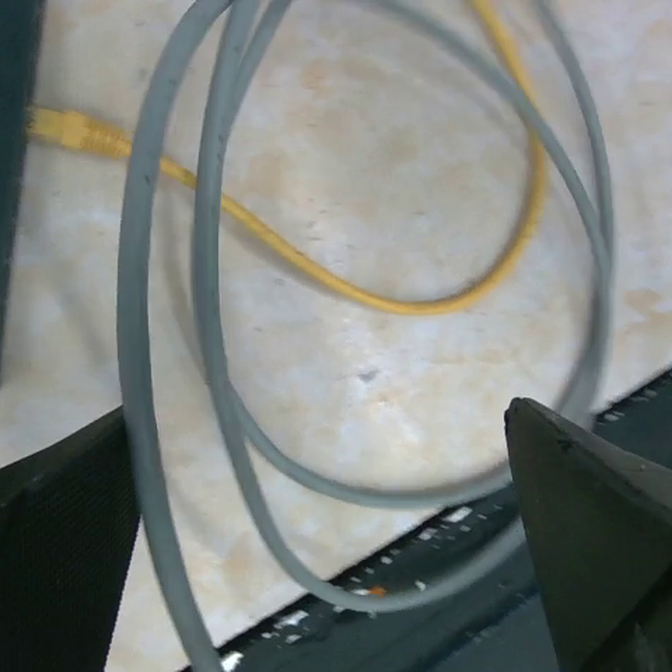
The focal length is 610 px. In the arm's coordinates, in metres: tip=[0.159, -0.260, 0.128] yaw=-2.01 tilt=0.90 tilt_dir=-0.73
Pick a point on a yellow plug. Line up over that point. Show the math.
Yellow plug: pixel (63, 126)
Where the gripper would land: (237, 377)
Gap right in the picture ≈ -0.067 m
Gap up in the picture ≈ 0.092 m
Picture right, in the arm's axes = (cos(yaw), sin(yaw)) = (cos(-2.01), sin(-2.01)) = (-0.425, -0.905)
Picture up, in the arm's axes = (-sin(yaw), cos(yaw)) = (0.905, -0.425)
Move = gap right × picture right + gap up × picture up = -0.067 × (-0.425, -0.905) + 0.092 × (0.905, -0.425) = (0.112, 0.022) m
New position = tip + move = (0.159, -0.260) + (0.112, 0.022) = (0.271, -0.238) m
Distance to move = √(0.112² + 0.022²) = 0.114 m
Lined up already (within 0.02 m)? 0.114 ≥ 0.02, so no
